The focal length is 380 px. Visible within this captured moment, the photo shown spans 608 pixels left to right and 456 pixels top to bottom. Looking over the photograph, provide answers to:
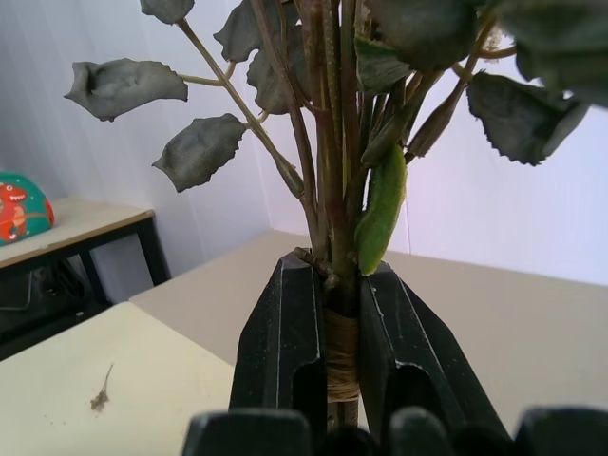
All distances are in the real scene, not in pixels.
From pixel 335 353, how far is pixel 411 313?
0.020 metres

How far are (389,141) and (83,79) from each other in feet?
0.259

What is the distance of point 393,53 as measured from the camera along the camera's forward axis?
66 mm

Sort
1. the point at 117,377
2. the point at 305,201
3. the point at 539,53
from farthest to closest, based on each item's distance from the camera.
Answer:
the point at 117,377
the point at 305,201
the point at 539,53

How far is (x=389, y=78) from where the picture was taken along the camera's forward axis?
2.71 inches

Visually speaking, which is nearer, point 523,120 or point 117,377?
point 523,120

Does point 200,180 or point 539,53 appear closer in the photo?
point 539,53

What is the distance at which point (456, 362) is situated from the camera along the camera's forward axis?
6.3 centimetres

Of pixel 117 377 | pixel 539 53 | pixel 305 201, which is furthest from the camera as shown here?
pixel 117 377

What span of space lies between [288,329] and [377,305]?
18 mm

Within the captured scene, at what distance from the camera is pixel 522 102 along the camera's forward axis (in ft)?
0.248

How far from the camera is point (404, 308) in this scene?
71 mm

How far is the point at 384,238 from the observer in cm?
7.6

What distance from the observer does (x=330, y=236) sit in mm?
82

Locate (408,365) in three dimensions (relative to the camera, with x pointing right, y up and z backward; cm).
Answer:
(1.8, -2.2, -6.0)

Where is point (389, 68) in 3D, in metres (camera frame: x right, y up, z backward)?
(0.016, 0.029, -0.068)

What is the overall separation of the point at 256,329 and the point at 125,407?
0.465 m

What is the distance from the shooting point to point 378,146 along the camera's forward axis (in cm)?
7.5

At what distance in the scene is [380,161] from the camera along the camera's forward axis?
3.00 inches

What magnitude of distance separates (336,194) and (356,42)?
1.15 inches

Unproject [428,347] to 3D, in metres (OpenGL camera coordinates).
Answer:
(0.022, -0.020, -0.064)

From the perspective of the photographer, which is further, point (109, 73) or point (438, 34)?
point (109, 73)

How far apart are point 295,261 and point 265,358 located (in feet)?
0.088
